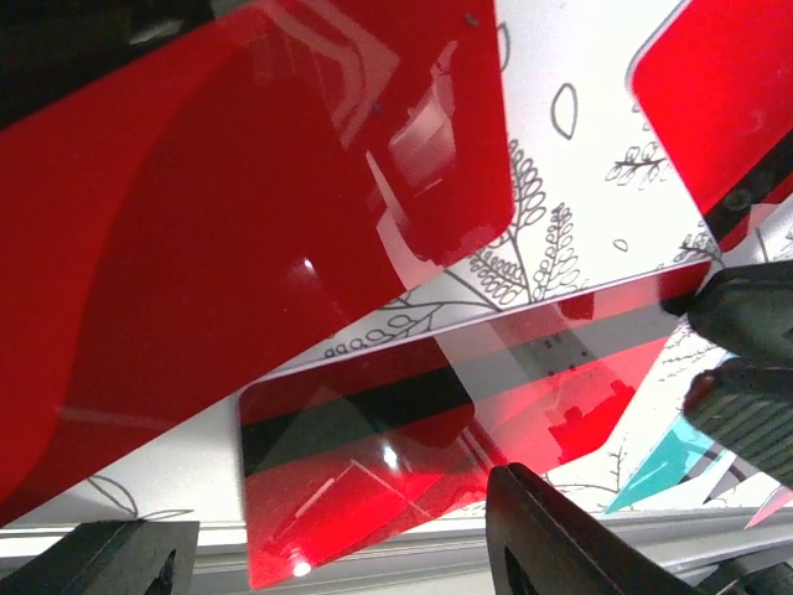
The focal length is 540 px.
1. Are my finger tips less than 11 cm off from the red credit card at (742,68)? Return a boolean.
True
